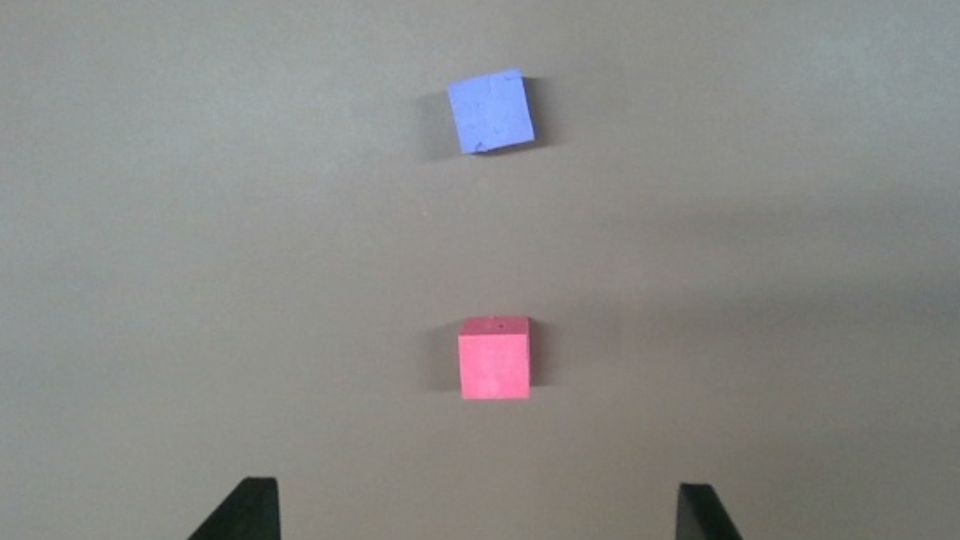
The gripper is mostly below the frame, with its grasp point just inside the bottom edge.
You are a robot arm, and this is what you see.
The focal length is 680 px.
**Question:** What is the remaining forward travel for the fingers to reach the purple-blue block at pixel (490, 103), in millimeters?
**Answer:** around 405 millimeters

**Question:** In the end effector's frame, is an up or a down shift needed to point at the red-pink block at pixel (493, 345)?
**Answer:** down

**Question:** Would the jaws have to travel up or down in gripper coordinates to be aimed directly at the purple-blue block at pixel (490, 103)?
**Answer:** up

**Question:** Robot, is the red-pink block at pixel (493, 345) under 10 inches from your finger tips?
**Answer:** nope

